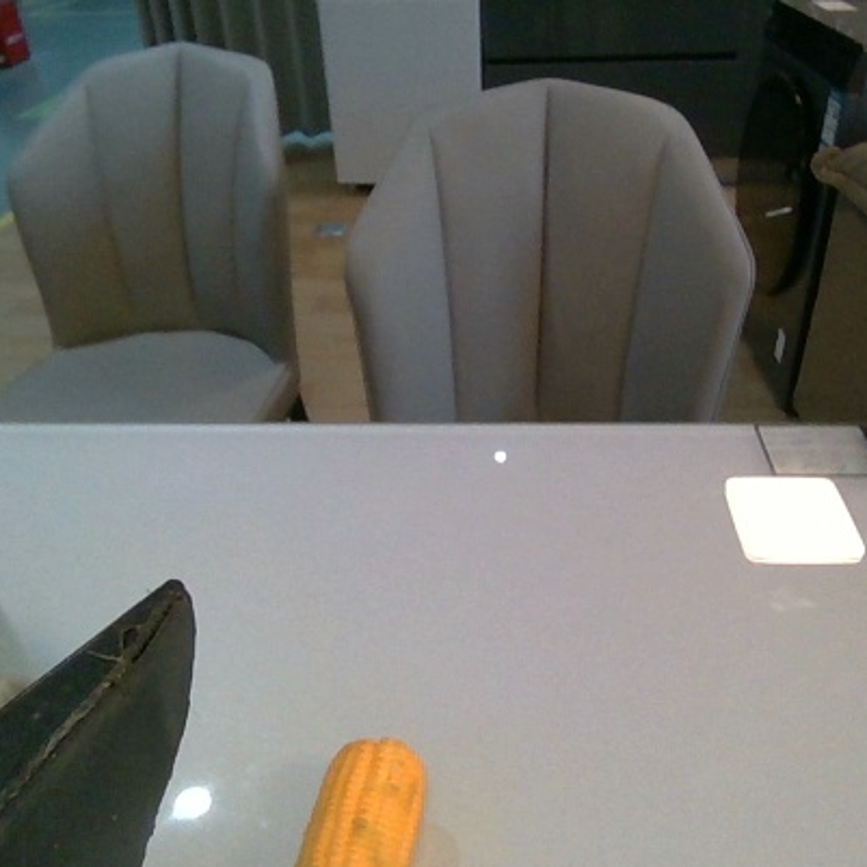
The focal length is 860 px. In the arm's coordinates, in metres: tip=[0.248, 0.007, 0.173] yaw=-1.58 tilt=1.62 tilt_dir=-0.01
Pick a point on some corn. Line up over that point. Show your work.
Corn: pixel (353, 863)
Where the gripper would land: below the picture
Error right in the picture ≈ -0.069 m
Error up in the picture ≈ 0.162 m
Picture right, in the arm's axes = (cos(yaw), sin(yaw)) = (cos(-1.58), sin(-1.58)) = (-0.009, -1.000)
Picture up, in the arm's axes = (-sin(yaw), cos(yaw)) = (1.000, -0.009)
Move = error right × picture right + error up × picture up = -0.069 × (-0.009, -1.000) + 0.162 × (1.000, -0.009) = (0.163, 0.068) m
Target = tip + move = (0.248, 0.007) + (0.163, 0.068) = (0.411, 0.075) m
Distance to move = √(0.163² + 0.068²) = 0.177 m
Already lined up (within 0.02 m)? 0.177 ≥ 0.02, so no
